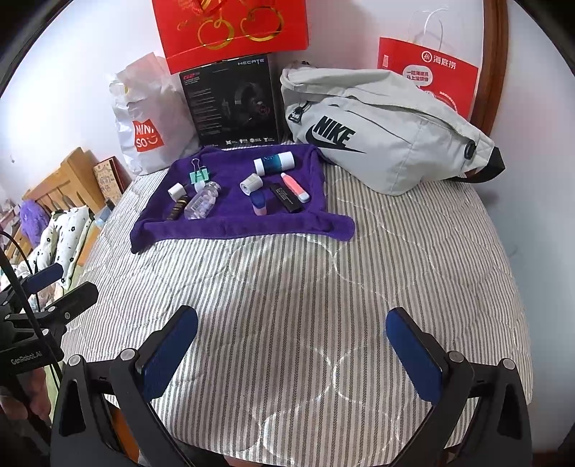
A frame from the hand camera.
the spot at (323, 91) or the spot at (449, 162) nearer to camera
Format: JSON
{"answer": "spot at (449, 162)"}
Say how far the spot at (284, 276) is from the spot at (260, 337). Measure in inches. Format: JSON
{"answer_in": 3.5}
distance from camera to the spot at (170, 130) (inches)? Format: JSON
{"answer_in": 16.4}
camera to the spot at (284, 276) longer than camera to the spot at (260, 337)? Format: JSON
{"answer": true}
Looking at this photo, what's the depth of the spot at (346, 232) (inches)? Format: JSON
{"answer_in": 12.2}
